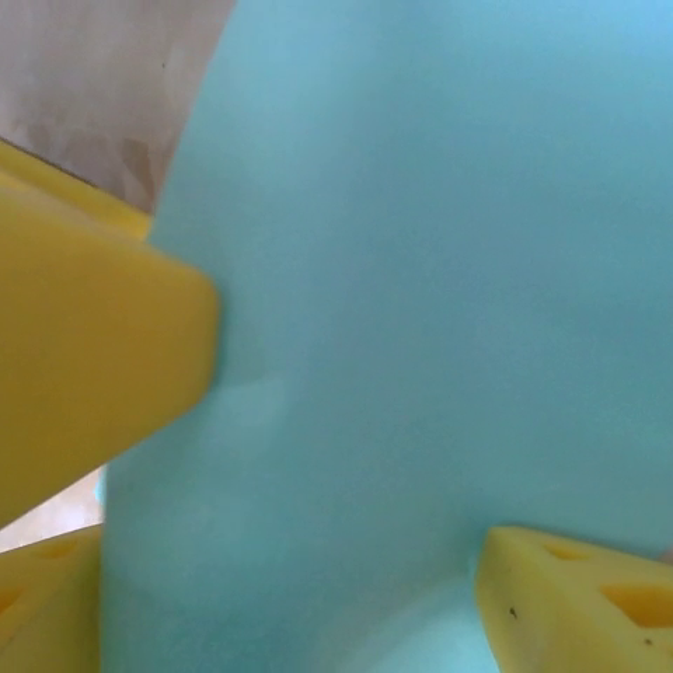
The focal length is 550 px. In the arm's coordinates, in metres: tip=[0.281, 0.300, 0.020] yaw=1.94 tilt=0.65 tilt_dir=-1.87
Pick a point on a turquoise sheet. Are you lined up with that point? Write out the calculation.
Turquoise sheet: at (468, 216)
Spot straight below the gripper: (340, 529)
Error right in the image ≈ 0.021 m
Error up in the image ≈ 0.056 m
Image right, in the arm's axes = (cos(yaw), sin(yaw)) = (cos(1.94), sin(1.94)) = (-0.361, 0.933)
Image up, in the arm's axes = (-sin(yaw), cos(yaw)) = (-0.933, -0.361)
Move = error right × image right + error up × image up = 0.021 × (-0.361, 0.933) + 0.056 × (-0.933, -0.361) = (-0.060, -0.001) m
Goal = tip + move = (0.281, 0.300) + (-0.060, -0.001) = (0.221, 0.299) m
Length of the move = √((-0.060)² + (-0.001)²) = 0.060 m
Lined up (within 0.02 m)? 0.060 ≥ 0.02, so no
